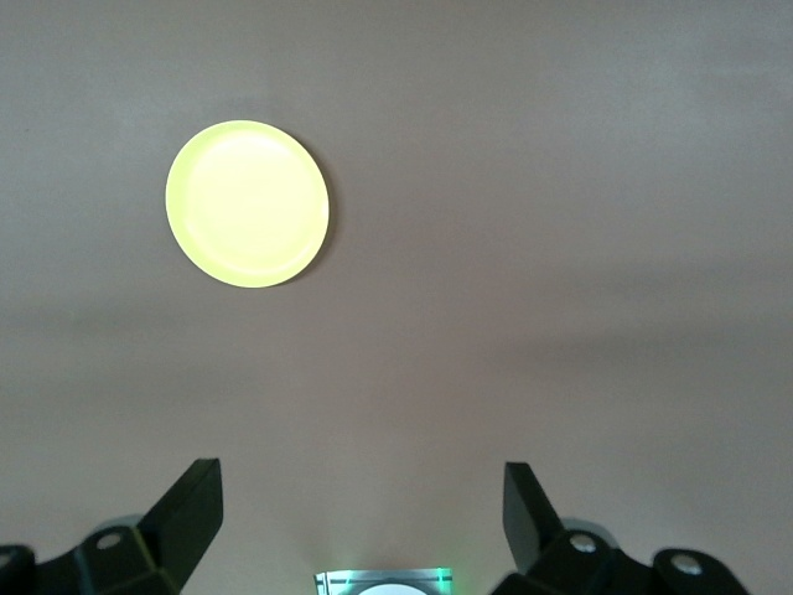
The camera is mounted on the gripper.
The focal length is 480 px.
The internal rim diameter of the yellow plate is 169 millimetres.
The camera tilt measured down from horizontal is 75 degrees.
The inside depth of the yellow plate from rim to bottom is 10 millimetres.
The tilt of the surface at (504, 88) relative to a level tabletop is 0 degrees.
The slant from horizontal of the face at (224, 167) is 3 degrees.
